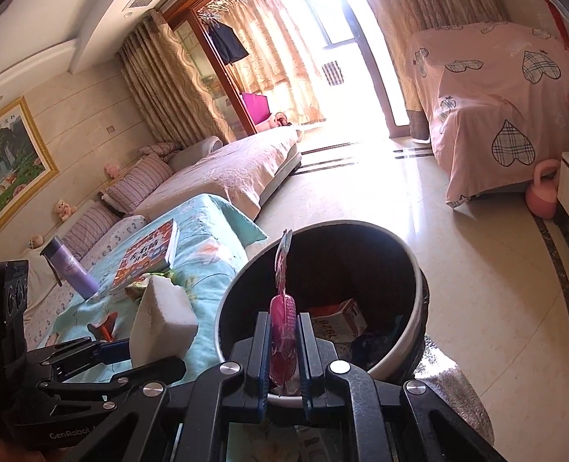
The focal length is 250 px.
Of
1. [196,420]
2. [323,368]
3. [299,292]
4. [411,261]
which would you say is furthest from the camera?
[299,292]

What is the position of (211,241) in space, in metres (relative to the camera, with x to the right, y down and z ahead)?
(-0.135, 0.019, 0.456)

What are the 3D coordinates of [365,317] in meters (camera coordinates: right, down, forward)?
(0.106, 0.110, 0.301)

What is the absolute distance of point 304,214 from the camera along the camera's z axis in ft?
4.651

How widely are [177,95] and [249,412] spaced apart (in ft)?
9.287

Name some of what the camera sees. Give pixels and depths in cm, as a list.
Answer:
- red-and-white carton [341,321]: 28.4 cm
- purple bottle [69,270]: 46.3 cm
- flat pink toy package [282,334]: 10.9 cm

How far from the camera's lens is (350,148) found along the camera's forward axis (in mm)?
2049

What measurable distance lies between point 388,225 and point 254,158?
3.018ft

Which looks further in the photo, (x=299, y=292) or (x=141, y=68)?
(x=141, y=68)

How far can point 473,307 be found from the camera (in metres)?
0.569

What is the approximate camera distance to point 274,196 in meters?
1.786

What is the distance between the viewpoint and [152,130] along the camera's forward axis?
8.663 feet

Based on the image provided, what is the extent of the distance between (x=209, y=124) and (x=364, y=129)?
5.212 feet

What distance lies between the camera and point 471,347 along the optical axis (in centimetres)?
48.3

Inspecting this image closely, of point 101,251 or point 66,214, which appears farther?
point 66,214

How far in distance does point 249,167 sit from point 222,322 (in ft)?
4.372

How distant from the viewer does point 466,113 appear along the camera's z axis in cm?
66.5

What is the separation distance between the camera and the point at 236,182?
1368 mm
